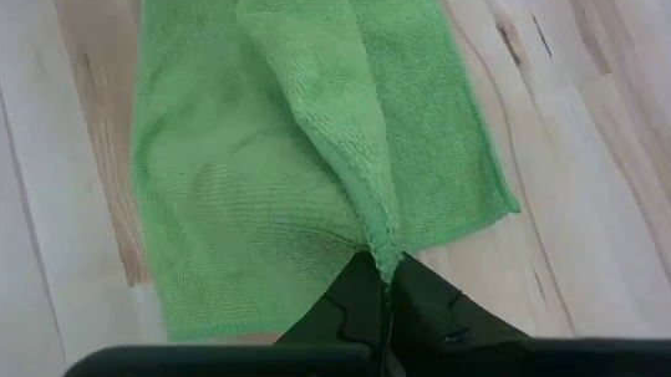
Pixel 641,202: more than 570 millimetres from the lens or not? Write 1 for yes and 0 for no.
0
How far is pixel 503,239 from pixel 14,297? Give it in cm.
27.8 centimetres
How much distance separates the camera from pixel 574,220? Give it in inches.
8.9 inches
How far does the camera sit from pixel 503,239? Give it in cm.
22.7 centimetres
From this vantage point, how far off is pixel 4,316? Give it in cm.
22.5 centimetres
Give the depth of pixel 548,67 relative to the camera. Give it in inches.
9.4 inches
